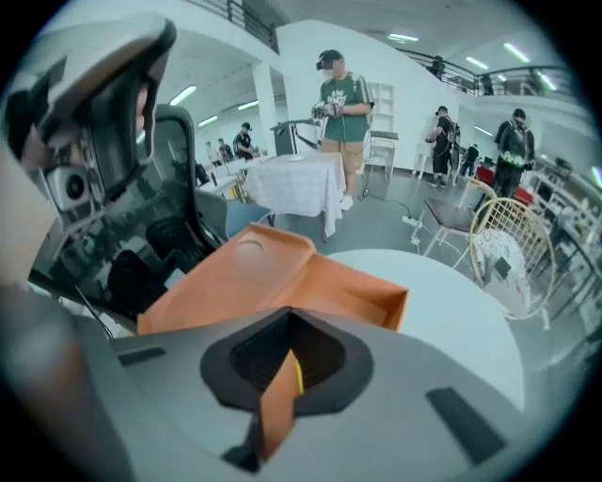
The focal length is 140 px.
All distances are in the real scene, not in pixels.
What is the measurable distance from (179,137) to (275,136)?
2.288 m

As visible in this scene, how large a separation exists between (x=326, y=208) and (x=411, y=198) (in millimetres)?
1743

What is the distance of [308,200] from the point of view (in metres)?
0.944

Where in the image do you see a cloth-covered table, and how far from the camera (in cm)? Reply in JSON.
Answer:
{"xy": [295, 184], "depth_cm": 90.3}

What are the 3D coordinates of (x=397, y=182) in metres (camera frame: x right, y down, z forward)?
(1.919, -1.106, 2.207)

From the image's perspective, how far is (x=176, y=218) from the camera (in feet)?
1.177

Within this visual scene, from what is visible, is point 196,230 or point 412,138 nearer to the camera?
point 196,230

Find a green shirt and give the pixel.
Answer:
[343, 103]

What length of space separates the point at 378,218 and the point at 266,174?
1226 mm

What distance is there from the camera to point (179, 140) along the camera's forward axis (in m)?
0.253

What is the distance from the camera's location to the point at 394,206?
5.170ft

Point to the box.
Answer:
(281, 274)

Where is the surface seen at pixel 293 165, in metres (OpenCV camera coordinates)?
(-0.010, -0.489, 0.850)

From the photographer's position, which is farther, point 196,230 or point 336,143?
point 336,143

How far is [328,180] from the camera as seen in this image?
820mm

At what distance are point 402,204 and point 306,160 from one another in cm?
149.8

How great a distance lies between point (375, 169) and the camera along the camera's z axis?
8.688ft

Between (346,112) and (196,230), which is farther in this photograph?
(346,112)

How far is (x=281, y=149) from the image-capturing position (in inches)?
84.20

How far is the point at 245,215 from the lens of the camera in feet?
3.119
